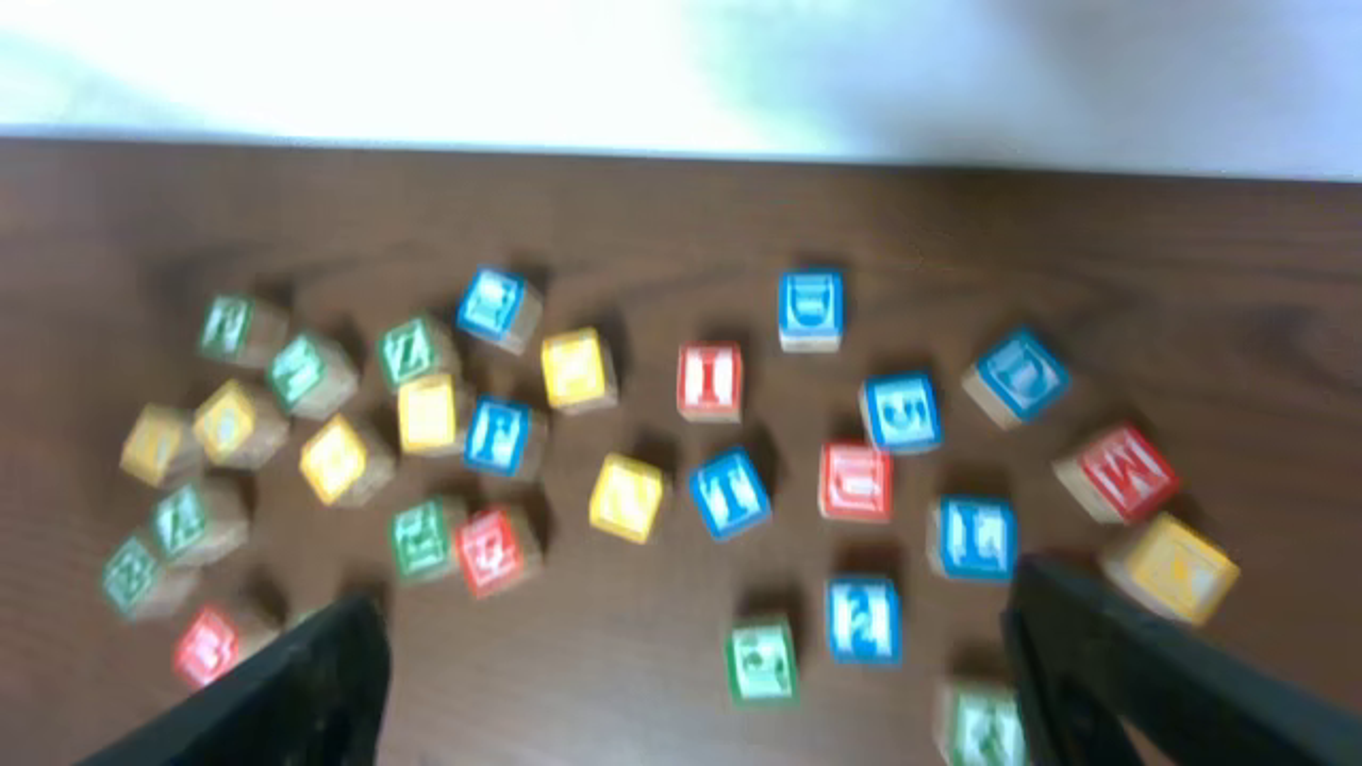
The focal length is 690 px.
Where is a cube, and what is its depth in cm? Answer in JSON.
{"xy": [862, 596], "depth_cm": 30.6}
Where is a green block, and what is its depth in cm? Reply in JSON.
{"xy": [762, 679], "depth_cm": 30.6}
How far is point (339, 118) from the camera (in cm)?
41.4
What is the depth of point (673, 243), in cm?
38.9
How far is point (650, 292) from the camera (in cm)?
38.5
